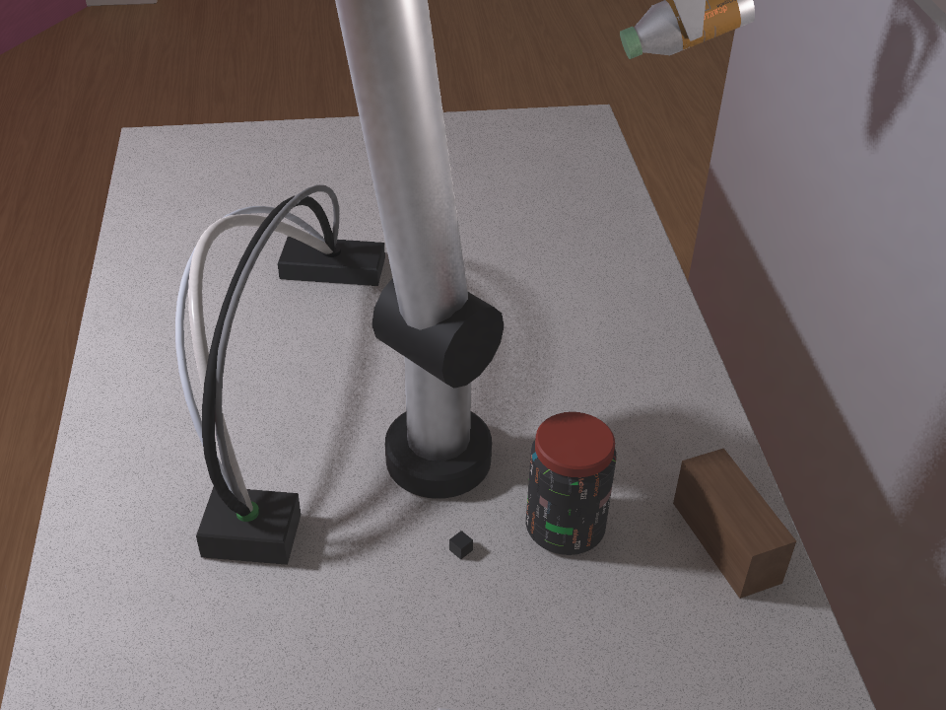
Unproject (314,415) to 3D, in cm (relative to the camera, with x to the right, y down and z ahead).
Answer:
(-17.5, 6.7, 122.2)

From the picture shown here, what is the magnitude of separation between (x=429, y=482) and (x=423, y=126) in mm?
408

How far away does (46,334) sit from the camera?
2533 mm

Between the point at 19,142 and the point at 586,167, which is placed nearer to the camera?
the point at 586,167

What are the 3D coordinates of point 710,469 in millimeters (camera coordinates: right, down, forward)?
(234, 113, 1085)

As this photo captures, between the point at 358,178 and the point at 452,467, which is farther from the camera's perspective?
the point at 358,178

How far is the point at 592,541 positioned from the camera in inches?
42.35

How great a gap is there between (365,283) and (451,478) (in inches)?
14.53

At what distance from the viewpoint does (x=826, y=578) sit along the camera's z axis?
4.964 feet

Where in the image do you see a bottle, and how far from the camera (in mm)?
[672,32], 1105 mm

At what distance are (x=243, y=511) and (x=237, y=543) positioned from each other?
3.1cm

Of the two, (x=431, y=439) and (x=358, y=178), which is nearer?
(x=431, y=439)

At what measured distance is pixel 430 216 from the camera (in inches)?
35.67

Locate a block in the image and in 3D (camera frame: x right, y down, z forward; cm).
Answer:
(733, 523), at (24.5, 15.8, 103.6)

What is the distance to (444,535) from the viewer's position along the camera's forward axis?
110.0 cm

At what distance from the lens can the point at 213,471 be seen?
3.308 ft

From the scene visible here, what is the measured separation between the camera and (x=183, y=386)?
3.454 ft

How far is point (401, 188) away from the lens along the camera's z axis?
881 millimetres

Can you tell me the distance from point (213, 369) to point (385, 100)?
0.33 m
